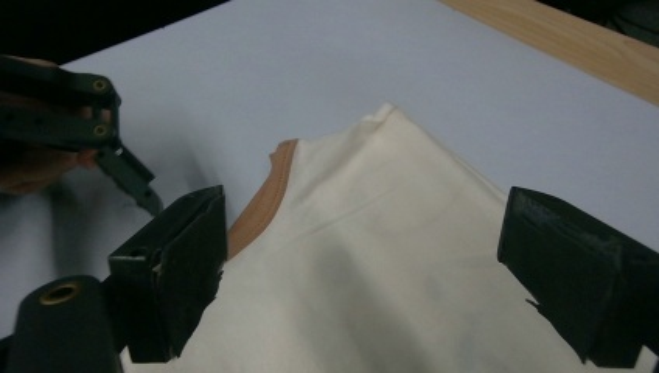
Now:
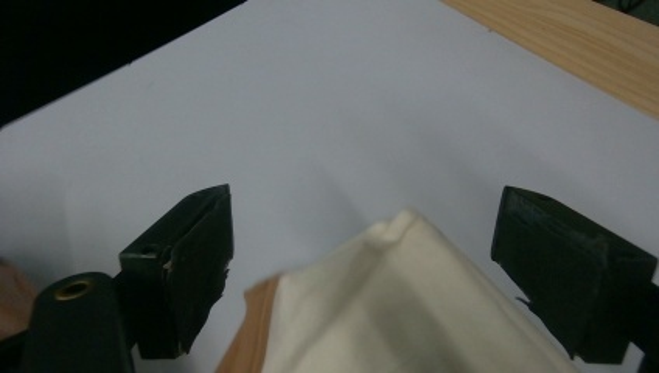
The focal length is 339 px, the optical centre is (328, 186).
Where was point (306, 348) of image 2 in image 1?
[315, 190]
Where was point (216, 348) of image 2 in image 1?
[247, 194]
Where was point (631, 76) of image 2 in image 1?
[552, 45]
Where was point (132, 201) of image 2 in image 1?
[173, 113]
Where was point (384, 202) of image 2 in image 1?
[372, 108]
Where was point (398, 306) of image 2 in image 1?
[381, 164]
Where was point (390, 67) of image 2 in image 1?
[378, 31]
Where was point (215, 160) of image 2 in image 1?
[241, 87]
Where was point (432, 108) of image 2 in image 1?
[409, 55]
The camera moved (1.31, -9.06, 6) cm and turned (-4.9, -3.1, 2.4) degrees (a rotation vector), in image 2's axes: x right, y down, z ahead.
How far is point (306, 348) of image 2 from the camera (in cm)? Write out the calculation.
In image 1: (315, 190)
Lens distortion: small
With the camera's turn undone = (315, 190) rotated by (4.9, 3.1, -2.4) degrees = (333, 161)
Disparity in y = 161 - 348 = -187 px
Pixels from centre = 161 - 186 = -25 px
Depth = (focal length · move down - pixels from centre · move ahead) / disparity = (339 · (-9.06) - (-25) · 6) / (-187) = (-3071.34 - (-150)) / (-187) = -2921.34 / (-187) = 15.6 cm
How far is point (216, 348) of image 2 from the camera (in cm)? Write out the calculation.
In image 1: (247, 194)
Lens distortion: small
With the camera's turn undone = (247, 194) rotated by (4.9, 3.1, -2.4) degrees = (266, 168)
Disparity in y = 168 - 348 = -180 px
Pixels from centre = 168 - 186 = -18 px
Depth = (focal length · move down - pixels from centre · move ahead) / disparity = (339 · (-9.06) - (-18) · 6) / (-180) = (-3071.34 - (-108)) / (-180) = -2963.34 / (-180) = 16.5 cm
